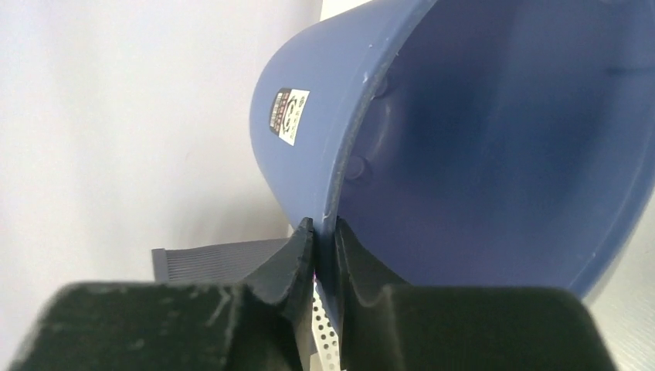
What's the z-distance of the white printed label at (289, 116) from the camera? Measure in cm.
14.8 centimetres
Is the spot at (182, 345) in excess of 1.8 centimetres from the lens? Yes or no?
Yes
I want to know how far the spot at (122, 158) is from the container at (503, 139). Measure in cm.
60.1 centimetres
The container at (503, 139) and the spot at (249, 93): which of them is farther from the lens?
The spot at (249, 93)
